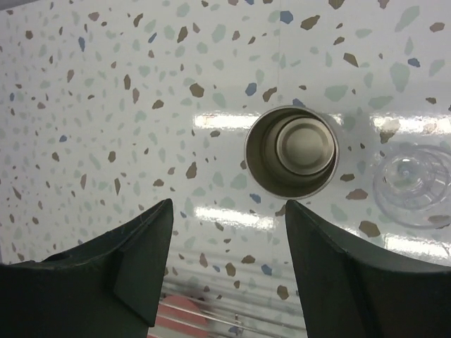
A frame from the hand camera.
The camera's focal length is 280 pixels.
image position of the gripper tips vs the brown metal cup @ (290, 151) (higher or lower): Lower.
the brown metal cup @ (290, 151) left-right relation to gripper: Right.
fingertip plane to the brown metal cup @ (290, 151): 11.4 centimetres.
